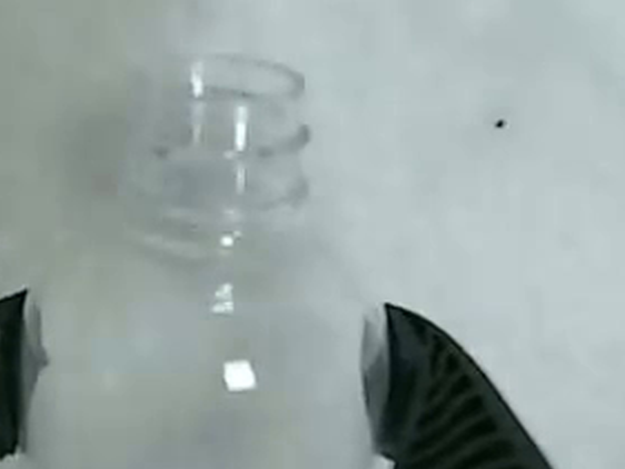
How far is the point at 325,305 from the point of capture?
0.460ft

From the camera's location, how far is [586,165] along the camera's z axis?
0.454 ft

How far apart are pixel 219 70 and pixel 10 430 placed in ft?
0.172

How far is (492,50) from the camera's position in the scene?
0.431 ft

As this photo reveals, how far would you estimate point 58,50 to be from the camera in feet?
0.419

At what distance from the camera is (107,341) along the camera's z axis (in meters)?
0.136

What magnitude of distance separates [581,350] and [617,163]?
0.029 metres

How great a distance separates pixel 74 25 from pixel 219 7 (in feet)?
0.062

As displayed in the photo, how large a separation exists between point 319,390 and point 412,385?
2.4 cm

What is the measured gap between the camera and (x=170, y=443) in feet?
0.465

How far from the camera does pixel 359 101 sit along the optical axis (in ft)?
0.436

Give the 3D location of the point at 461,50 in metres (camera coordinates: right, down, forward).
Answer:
(0.019, -0.024, 0.131)

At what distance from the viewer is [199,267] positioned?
13.6 centimetres

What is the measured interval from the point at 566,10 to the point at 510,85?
1.1 cm

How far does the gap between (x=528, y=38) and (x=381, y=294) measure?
40 mm

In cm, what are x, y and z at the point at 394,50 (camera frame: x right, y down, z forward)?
(1.0, -2.4, 13.1)

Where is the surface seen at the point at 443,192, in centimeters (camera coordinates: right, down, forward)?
(1.8, -0.6, 13.9)

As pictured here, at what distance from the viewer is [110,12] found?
0.127 metres
